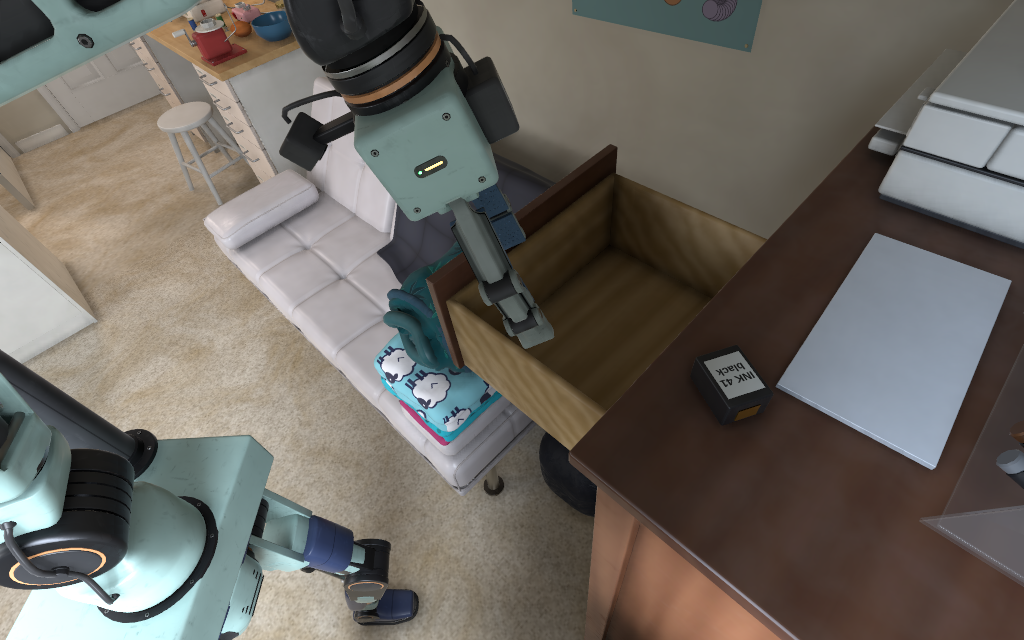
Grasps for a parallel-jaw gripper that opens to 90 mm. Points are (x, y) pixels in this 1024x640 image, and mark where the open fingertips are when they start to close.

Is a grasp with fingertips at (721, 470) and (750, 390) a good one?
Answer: No

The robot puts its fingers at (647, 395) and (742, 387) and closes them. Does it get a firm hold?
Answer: No

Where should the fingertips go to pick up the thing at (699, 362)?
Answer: [[704, 351], [781, 421]]

